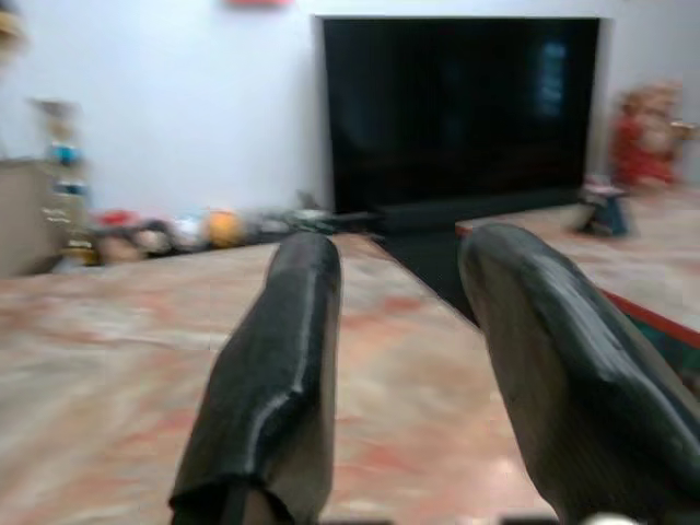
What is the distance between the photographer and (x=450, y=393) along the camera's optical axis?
40.4 centimetres

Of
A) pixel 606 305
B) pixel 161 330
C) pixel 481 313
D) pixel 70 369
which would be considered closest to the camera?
pixel 606 305

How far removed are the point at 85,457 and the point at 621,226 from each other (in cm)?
88.2

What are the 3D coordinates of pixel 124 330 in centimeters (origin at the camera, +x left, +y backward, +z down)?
(28.7, -56.5, 9.3)

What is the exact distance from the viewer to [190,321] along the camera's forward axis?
1.906ft

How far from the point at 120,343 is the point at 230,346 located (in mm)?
538

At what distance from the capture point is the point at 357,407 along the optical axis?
0.394 m

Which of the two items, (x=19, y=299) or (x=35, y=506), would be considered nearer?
(x=35, y=506)

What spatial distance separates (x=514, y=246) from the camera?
8.1 centimetres

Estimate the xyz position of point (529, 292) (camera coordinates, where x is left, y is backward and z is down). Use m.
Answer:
(-0.029, -0.070, 0.005)

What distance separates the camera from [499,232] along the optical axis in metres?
0.091

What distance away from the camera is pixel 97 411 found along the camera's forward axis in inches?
16.15

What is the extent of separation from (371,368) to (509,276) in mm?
389

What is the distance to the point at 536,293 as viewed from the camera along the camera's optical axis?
69 millimetres

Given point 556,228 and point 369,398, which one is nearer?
point 369,398

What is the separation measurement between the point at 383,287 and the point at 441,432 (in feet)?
1.042

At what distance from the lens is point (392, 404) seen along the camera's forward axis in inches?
15.51
